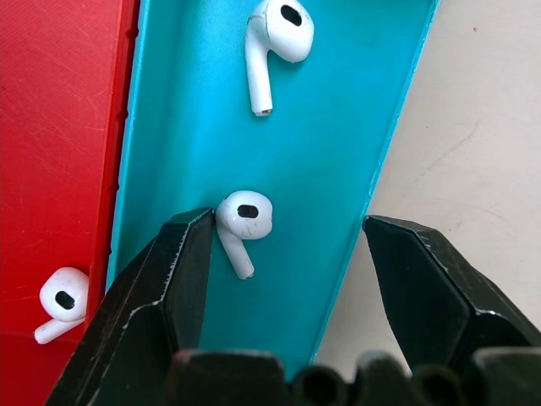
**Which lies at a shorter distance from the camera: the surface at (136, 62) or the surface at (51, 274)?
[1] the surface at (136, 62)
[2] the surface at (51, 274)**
1

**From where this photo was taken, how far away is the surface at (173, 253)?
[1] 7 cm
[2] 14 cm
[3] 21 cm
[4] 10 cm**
1

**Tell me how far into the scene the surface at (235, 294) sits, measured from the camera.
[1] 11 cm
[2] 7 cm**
1

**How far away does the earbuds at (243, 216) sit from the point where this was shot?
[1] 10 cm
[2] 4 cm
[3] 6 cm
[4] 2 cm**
1

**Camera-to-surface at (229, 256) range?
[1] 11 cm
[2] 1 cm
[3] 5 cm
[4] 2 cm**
1

